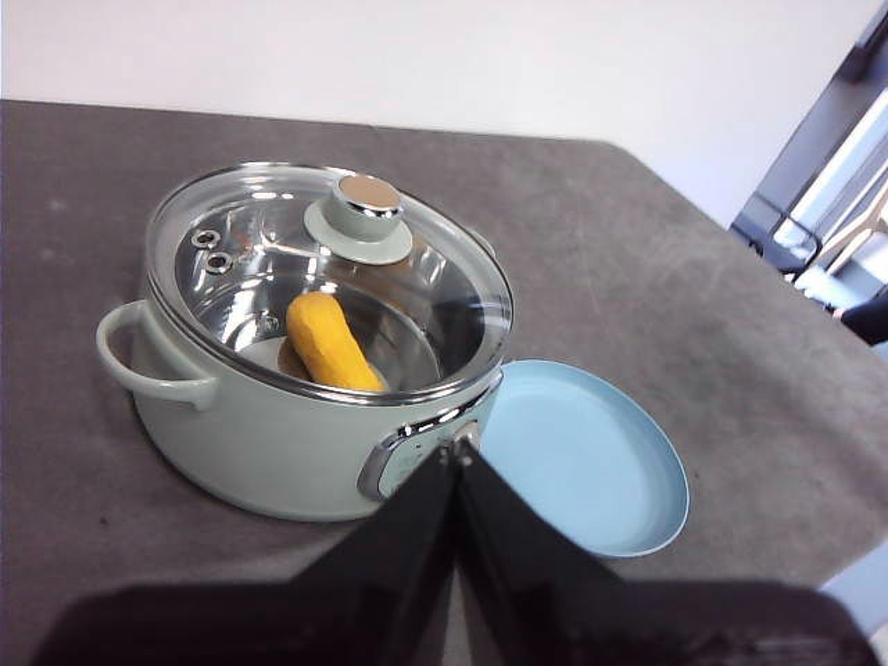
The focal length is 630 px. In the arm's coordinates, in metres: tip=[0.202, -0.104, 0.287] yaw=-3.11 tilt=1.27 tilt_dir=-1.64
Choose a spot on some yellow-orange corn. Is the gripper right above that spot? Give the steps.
Yellow-orange corn: at (330, 343)
Where the gripper would land: below the image
Gap right in the image ≈ -0.030 m
Gap up in the image ≈ 0.253 m
Image right, in the arm's axes = (cos(yaw), sin(yaw)) = (cos(-3.11), sin(-3.11)) = (-1.000, -0.032)
Image up, in the arm's axes = (-sin(yaw), cos(yaw)) = (0.032, -1.000)
Move = gap right × image right + gap up × image up = -0.030 × (-1.000, -0.032) + 0.253 × (0.032, -1.000) = (0.038, -0.252) m
Goal = tip + move = (0.202, -0.104) + (0.038, -0.252) = (0.240, -0.356) m
Distance to move = √(0.038² + (-0.252)²) = 0.255 m
Lined up (within 0.02 m)? 0.255 ≥ 0.02, so no
